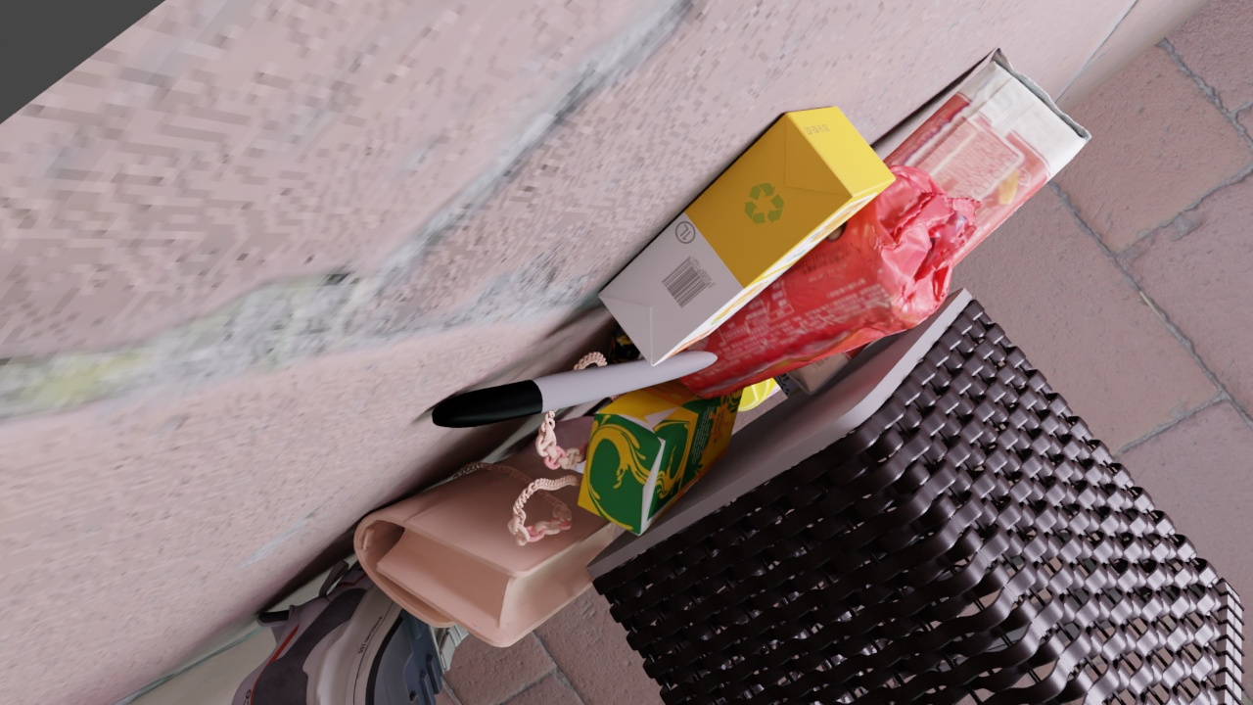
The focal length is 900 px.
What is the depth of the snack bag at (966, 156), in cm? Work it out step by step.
Edges: (784, 388), (1078, 123)
True size parallel to the image plane: about 23.9 cm
Size in the image = sqrt((1078 - 784)^2 + (388 - 123)^2) = 396 px
Distance = focal length * true size / size in the image = 900 * 23.9 / 396 = 54.3 cm
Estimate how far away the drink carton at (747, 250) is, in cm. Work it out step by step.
Edges: (622, 327), (858, 131)
True size parallel to the image plane: about 13.2 cm
Size in the image = sqrt((858 - 622)^2 + (327 - 131)^2) = 307 px
Distance = focal length * true size / size in the image = 900 * 13.2 / 307 = 38.7 cm
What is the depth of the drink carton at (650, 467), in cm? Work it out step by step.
Edges: (674, 380), (634, 533)
True size parallel to the image plane: about 9.1 cm
Size in the image = sqrt((674 - 634)^2 + (533 - 380)^2) = 158 px
Distance = focal length * true size / size in the image = 900 * 9.1 / 158 = 51.8 cm
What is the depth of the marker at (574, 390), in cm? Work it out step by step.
Edges: (430, 417), (716, 359)
True size parallel to the image plane: about 13.2 cm
Size in the image = sqrt((716 - 430)^2 + (417 - 359)^2) = 292 px
Distance = focal length * true size / size in the image = 900 * 13.2 / 292 = 40.7 cm
